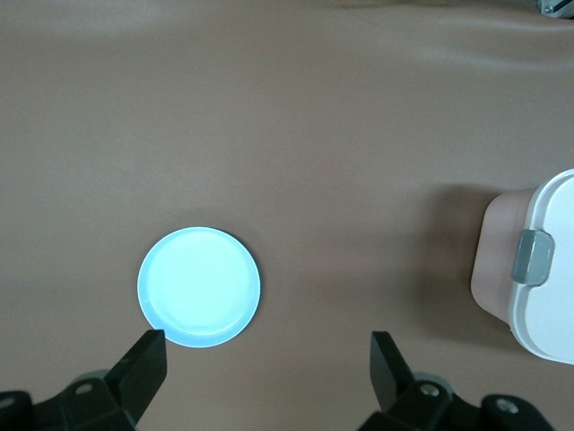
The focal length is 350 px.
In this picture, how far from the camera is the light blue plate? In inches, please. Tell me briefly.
Approximately 21 inches.
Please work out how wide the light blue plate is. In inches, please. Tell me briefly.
Looks like 7 inches.
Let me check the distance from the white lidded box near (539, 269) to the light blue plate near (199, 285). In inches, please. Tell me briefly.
Around 18 inches, point to point.
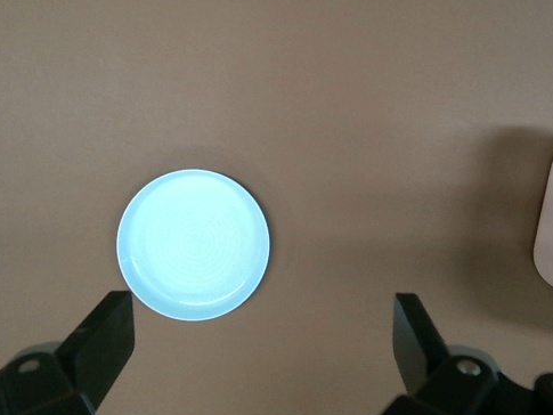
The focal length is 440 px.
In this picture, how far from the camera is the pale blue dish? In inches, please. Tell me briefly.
Approximately 22 inches.
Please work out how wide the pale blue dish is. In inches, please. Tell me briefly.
Looks like 7 inches.
